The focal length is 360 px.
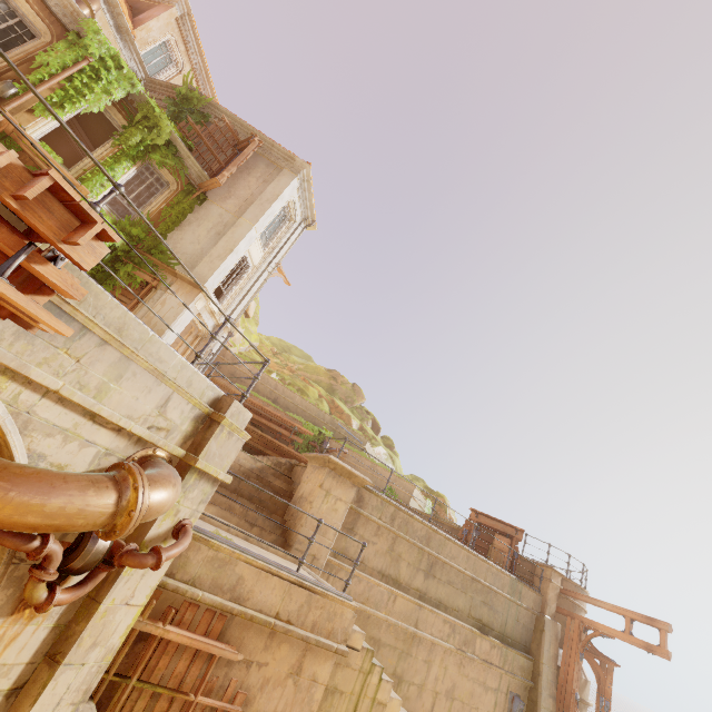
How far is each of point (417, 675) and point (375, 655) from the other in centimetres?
173

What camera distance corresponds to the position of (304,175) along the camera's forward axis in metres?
17.7

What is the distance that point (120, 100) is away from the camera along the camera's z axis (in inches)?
513

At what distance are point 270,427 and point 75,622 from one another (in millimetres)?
13721

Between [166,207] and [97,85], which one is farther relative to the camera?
[166,207]

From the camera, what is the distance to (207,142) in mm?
15445

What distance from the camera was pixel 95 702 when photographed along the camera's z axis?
4.48m

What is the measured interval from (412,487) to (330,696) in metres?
13.4

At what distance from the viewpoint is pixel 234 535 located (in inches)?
308

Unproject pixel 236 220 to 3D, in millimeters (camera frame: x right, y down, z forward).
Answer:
(-5283, -5971, 15727)

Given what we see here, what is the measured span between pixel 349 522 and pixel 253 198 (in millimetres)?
14280

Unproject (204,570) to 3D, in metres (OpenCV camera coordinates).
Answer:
(-2.36, 3.33, 5.54)

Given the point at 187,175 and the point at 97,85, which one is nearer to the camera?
the point at 97,85

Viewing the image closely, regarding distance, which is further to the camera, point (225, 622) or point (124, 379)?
point (225, 622)

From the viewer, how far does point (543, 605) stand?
13.8 metres

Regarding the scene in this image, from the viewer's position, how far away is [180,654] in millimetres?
5191

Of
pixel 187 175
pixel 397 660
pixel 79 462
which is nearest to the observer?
pixel 79 462

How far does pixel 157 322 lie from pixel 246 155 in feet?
27.7

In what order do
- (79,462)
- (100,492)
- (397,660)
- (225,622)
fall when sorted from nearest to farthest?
(100,492) → (79,462) → (225,622) → (397,660)

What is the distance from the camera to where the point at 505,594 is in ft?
41.9

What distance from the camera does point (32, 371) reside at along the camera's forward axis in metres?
3.27

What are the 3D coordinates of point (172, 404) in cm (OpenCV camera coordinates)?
(-242, 64, 470)

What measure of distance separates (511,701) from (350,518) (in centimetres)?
880
